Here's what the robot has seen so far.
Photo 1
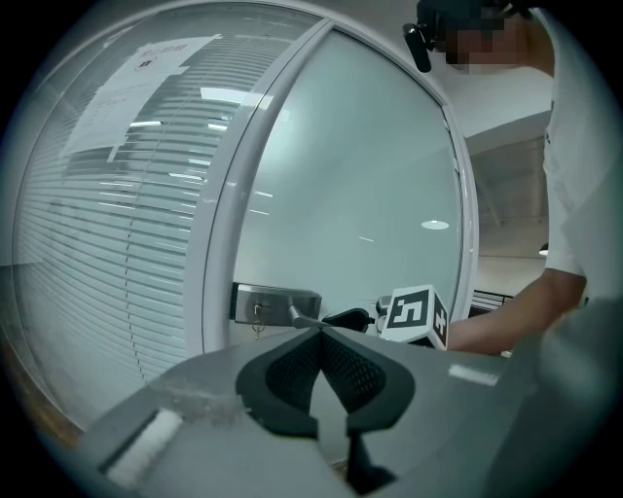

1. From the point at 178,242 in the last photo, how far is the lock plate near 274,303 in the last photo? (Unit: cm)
19.1 centimetres
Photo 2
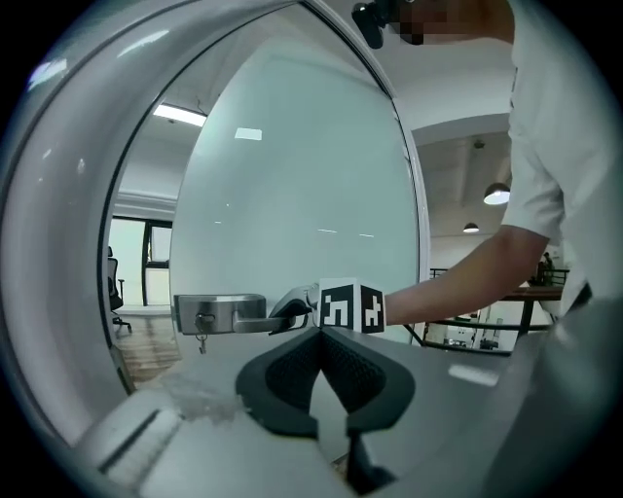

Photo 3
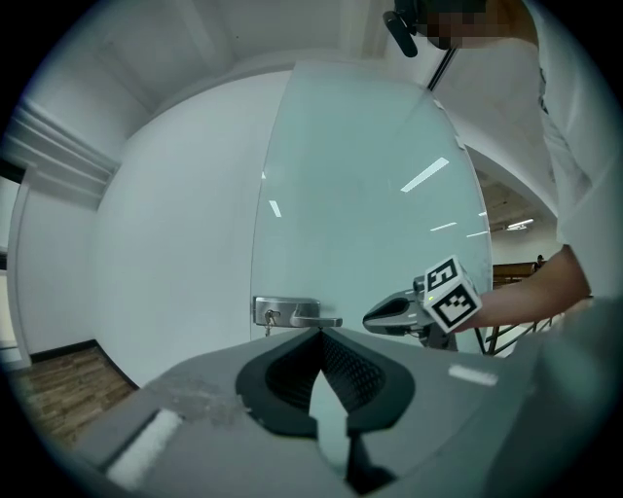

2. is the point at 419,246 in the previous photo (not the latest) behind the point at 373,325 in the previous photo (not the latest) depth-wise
yes
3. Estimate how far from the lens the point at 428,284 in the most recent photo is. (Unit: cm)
18.5 centimetres
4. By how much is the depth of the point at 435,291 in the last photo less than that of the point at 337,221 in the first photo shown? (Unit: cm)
14.9 centimetres
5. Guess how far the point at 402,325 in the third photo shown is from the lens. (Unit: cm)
19.3 centimetres
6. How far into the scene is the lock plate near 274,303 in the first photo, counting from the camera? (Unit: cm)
26.1 centimetres
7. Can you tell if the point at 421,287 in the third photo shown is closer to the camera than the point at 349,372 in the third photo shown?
no
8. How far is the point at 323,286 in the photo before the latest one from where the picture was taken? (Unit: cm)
19.0 centimetres
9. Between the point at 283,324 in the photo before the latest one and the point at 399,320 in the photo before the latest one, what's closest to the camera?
the point at 399,320 in the photo before the latest one
